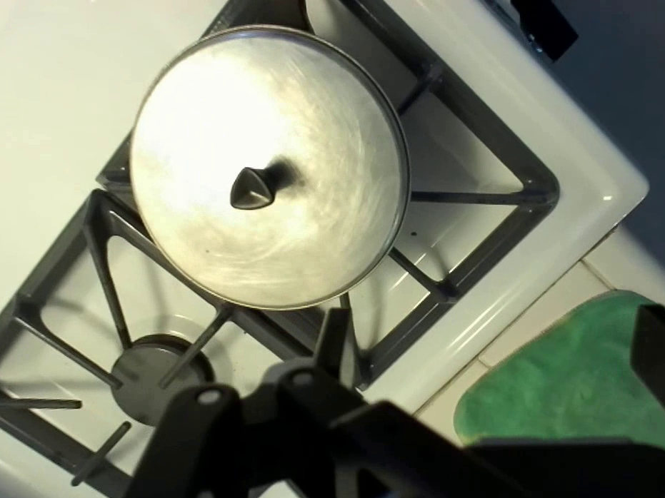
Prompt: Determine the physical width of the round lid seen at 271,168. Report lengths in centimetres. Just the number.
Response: 15.8

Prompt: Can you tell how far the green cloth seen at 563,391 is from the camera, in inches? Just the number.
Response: 17.1

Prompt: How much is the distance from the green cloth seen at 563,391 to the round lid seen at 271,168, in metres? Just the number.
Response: 0.298

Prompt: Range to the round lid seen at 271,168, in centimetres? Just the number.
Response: 29.4

